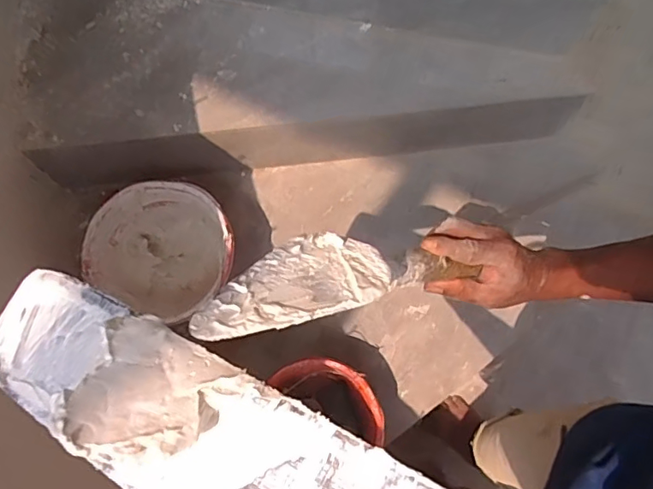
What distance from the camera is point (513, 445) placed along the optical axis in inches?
28.87

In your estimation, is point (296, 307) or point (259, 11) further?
point (259, 11)

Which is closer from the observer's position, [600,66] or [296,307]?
[296,307]

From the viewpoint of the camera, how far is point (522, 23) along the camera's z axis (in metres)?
0.876

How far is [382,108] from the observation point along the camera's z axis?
0.923 metres

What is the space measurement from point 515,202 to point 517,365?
494 mm

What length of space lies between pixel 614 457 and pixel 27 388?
18.35 inches

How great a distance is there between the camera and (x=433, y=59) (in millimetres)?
967

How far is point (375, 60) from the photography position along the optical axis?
39.39 inches

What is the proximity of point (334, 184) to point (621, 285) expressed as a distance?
65.6 centimetres

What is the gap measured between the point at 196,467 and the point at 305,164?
2.794 feet

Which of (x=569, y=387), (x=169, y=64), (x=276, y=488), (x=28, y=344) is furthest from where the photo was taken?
(x=569, y=387)

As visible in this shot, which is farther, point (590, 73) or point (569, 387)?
point (569, 387)

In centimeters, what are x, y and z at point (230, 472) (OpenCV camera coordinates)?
(-4.6, 10.9, 24.9)

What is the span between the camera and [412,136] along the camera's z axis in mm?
1006

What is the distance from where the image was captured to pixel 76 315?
277 mm

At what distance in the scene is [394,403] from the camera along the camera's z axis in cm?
110.1

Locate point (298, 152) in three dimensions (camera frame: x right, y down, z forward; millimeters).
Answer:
(-55, -181, 1021)

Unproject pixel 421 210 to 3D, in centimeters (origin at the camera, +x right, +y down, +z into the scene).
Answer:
(19.1, -6.8, 104.4)

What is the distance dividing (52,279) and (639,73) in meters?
0.904

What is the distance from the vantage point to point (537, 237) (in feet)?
4.006

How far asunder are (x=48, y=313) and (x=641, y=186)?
3.708 feet

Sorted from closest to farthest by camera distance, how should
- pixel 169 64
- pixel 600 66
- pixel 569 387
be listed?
1. pixel 600 66
2. pixel 169 64
3. pixel 569 387
